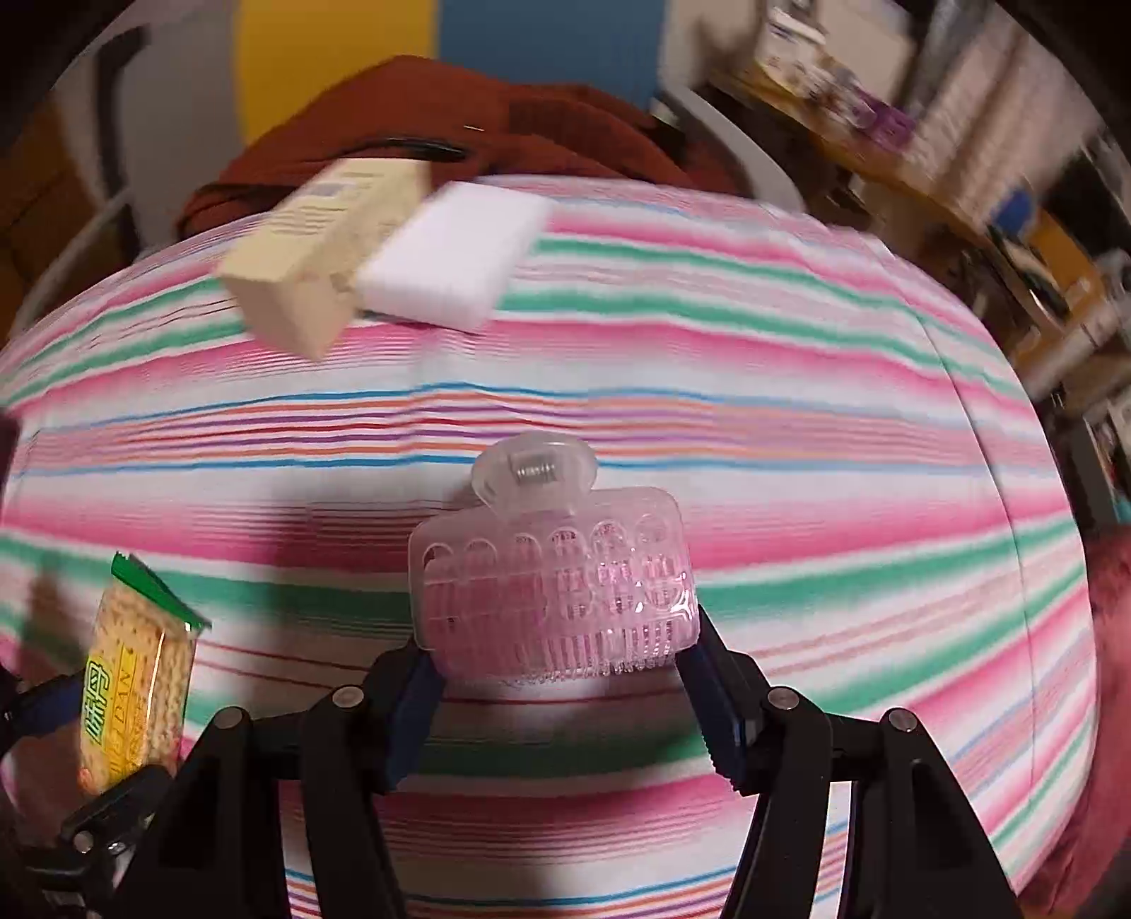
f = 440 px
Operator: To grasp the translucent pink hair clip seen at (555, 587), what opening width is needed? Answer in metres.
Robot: 0.064 m
